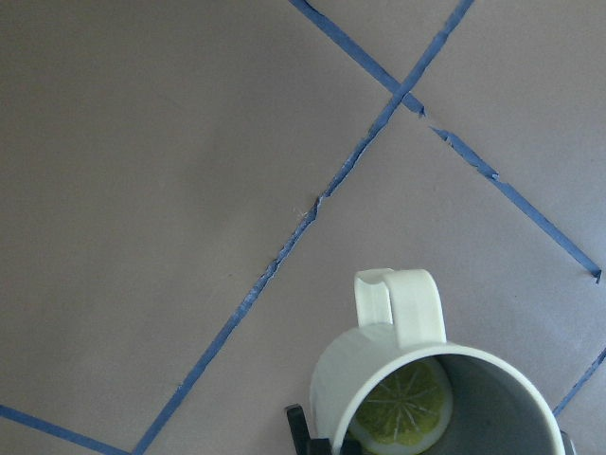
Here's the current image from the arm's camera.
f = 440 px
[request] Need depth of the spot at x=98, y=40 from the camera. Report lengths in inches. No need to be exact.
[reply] about 12 inches
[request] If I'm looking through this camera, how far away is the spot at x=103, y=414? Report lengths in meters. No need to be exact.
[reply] about 0.38 meters
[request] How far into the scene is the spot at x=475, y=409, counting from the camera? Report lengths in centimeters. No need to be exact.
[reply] about 20 centimeters
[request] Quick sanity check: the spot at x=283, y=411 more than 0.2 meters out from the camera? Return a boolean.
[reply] true
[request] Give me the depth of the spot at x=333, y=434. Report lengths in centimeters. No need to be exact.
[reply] about 15 centimeters
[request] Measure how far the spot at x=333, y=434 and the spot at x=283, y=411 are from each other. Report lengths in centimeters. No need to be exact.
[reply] about 28 centimeters
